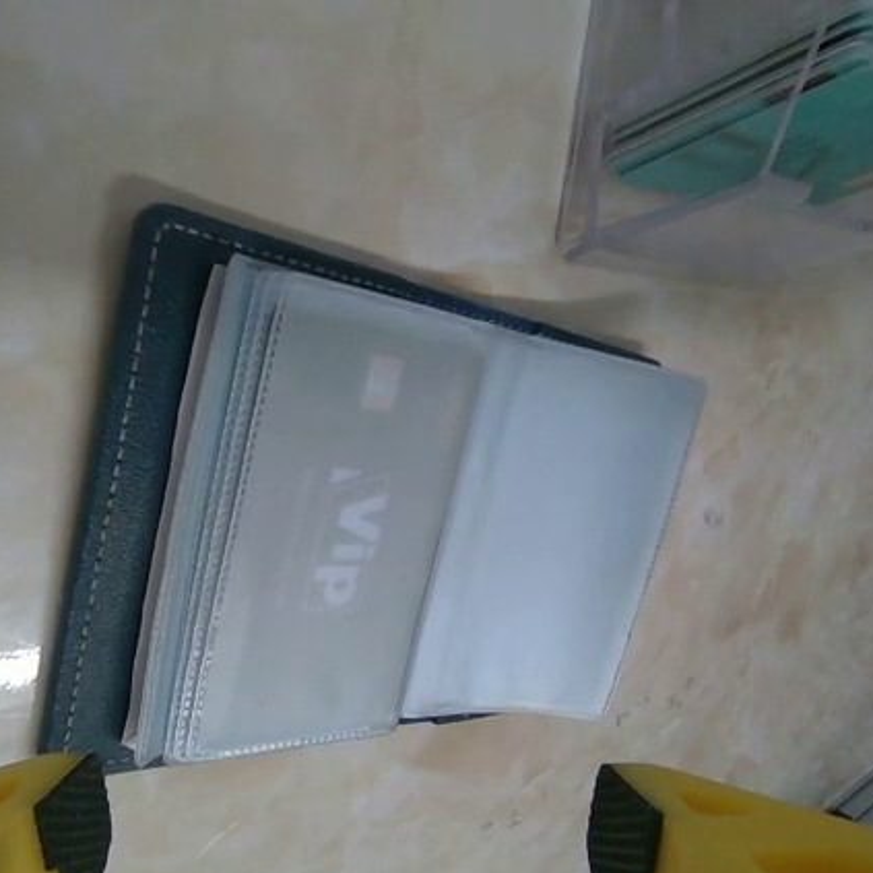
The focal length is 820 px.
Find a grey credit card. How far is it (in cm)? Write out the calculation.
Location: (368, 391)
Endpoints: (282, 744), (389, 300)
Span in the image = sqrt((389 - 282)^2 + (744 - 300)^2) = 457 px
Actual span: about 9.3 cm
Distance from the camera = focal length * actual span / span in the image = 820 * 9.3 / 457 = 16.7 cm
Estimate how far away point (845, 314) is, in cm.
30.8
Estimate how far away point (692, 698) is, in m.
0.32
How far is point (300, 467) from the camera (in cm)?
15.3
